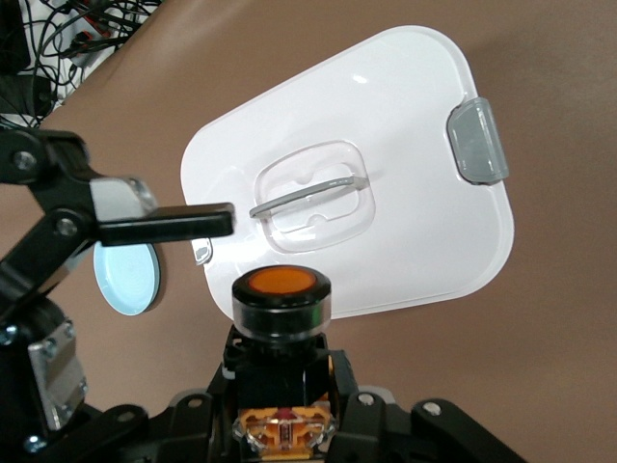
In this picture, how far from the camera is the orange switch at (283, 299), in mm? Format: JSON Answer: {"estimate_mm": 123}
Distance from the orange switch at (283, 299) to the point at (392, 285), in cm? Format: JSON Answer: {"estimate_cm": 23.6}
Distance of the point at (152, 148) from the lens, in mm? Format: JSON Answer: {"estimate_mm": 678}
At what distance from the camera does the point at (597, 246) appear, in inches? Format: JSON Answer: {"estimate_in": 15.3}
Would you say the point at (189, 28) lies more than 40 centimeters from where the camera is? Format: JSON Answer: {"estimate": true}
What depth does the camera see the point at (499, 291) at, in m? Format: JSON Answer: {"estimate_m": 0.437}
